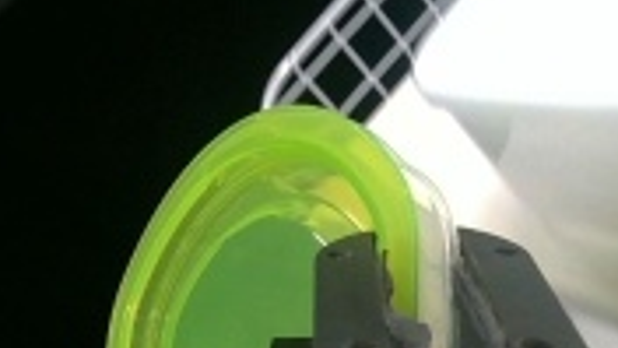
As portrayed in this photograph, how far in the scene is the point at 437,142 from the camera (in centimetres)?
31.8

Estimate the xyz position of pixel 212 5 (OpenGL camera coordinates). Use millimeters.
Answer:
(-148, 260, -1236)

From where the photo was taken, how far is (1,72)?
112.1 cm

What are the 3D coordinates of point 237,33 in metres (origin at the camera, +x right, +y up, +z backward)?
(-0.112, 0.221, -1.256)

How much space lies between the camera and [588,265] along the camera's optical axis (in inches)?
8.27

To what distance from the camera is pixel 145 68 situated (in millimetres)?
1202

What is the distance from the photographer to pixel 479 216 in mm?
263

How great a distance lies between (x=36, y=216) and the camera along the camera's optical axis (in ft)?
3.777

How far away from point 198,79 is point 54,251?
345 mm

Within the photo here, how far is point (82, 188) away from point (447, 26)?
40.18 inches

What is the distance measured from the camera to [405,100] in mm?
369

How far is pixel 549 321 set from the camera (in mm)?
80
